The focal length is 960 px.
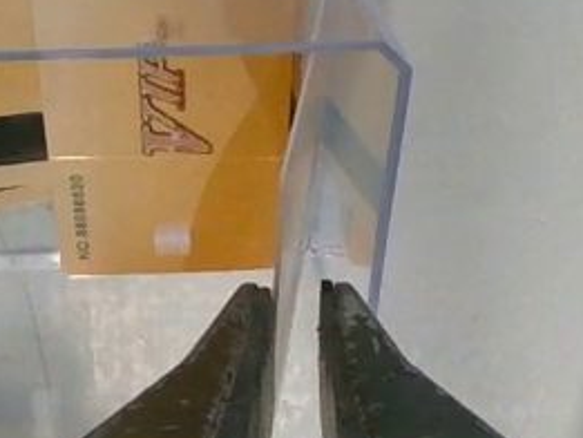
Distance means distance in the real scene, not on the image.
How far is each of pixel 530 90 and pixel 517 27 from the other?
1.8 centimetres

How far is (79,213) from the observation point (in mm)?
227

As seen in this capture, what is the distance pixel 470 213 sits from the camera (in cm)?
25.2

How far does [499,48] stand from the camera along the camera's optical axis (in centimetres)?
22.3

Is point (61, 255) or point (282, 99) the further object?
point (61, 255)

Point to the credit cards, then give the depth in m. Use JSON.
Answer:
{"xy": [157, 128], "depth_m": 0.215}

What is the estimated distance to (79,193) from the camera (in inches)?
8.80

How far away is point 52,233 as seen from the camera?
24.0 centimetres

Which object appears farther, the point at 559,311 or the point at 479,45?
the point at 559,311

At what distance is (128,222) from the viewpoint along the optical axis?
0.231 meters

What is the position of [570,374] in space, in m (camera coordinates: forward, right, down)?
(0.294, 0.085, 0.047)

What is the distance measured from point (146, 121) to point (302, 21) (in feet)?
0.135

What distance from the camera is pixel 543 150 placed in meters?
0.242

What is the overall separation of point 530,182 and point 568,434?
0.105 metres

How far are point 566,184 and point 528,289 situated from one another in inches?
1.40

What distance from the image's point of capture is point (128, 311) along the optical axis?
0.850 ft

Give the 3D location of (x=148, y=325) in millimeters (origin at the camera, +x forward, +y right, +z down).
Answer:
(263, -39, 29)
